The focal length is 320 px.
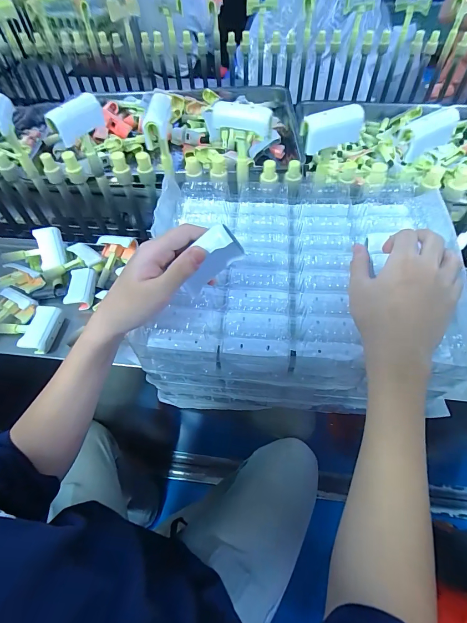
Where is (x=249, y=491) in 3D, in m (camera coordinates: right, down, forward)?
(0.030, 0.333, 0.595)

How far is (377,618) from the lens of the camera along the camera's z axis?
0.223 m

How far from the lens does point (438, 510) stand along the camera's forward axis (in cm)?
106.9

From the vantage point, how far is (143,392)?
2.282 feet

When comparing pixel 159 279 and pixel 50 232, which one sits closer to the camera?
pixel 159 279

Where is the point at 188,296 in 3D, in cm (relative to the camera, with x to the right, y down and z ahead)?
(-4.6, -1.5, 32.9)

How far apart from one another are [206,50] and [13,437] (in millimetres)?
898

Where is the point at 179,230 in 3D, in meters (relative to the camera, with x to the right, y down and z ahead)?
(-0.050, -0.076, 0.302)

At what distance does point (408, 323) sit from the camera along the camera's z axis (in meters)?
0.263

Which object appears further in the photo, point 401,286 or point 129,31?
point 129,31

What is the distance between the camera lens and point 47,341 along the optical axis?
48.8 centimetres

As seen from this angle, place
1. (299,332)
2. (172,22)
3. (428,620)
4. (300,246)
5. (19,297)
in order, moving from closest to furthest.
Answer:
1. (428,620)
2. (299,332)
3. (300,246)
4. (19,297)
5. (172,22)

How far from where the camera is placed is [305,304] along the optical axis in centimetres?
36.4

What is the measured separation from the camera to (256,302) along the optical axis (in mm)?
373

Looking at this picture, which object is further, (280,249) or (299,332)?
(280,249)

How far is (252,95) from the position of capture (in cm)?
82.0

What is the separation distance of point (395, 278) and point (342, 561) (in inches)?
9.17

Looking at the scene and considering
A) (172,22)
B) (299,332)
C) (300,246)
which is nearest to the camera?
(299,332)

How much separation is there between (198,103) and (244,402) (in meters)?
0.686

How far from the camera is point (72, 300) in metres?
0.522

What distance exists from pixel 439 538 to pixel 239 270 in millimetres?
884

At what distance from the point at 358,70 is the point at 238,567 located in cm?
133.3

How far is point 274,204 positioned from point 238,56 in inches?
22.87
